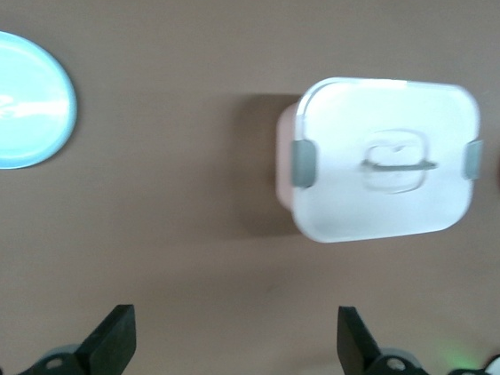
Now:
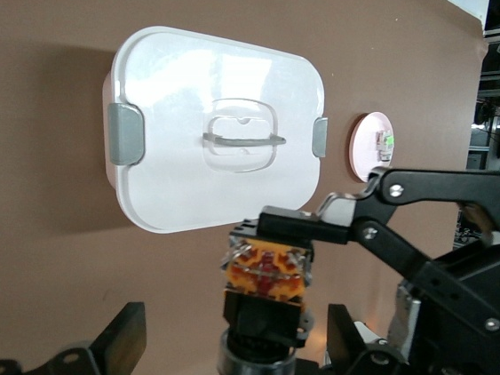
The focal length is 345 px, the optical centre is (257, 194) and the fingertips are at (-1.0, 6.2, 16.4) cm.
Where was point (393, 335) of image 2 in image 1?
out of view
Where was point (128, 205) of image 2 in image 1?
[300, 219]
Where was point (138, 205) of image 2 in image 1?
[308, 219]
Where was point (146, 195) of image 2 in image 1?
[314, 211]
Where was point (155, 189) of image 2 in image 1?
[322, 207]
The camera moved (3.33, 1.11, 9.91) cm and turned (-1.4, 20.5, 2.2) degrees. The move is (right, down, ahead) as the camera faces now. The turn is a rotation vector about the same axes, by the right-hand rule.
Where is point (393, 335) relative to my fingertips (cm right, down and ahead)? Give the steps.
Match in image 1: out of view, so can't triangulate
Depth by eye: about 18.5 cm
Right of the camera = (x - centre x) * depth / focal length = (393 - 257) * 18.5 / 345 = 7.3 cm
Down from the camera = (y - centre y) * depth / focal length = (335 - 194) * 18.5 / 345 = 7.6 cm
From the fingertips = (right, down, depth) - fingertips = (7.3, 7.6, 18.5) - (-1.0, 6.2, 16.4) = (8.3, 1.4, 2.1) cm
If I closed now, would that point be between the fingertips? no
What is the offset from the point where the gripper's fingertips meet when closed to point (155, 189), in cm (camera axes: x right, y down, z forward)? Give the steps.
Match in image 1: (322, 207)
Lens distortion: small
Without the rotation = (322, 207) rotated by (1.4, -20.5, -2.2) degrees = (198, 198)
Shift in x = 198 - 155 = 43 px
Pixels from centre = 198 - 257 = -59 px
Depth = (focal length * move right - pixels from centre * move ahead) / shift = (345 * 3.33 - (-59) * 9.91) / 43 = (1148.85 - (-584.69)) / 43 = 1733.54 / 43 = 40.3 cm
Right of the camera = (x - centre x) * depth / focal length = (155 - 257) * 40.3 / 345 = -11.9 cm
Down from the camera = (y - centre y) * depth / focal length = (189 - 194) * 40.3 / 345 = -0.6 cm
From the fingertips = (right, down, depth) - fingertips = (-11.9, -0.6, 40.3) - (-1.0, 6.2, 16.4) = (-10.9, -6.8, 23.9) cm
If I closed now, would that point be between the fingertips? no
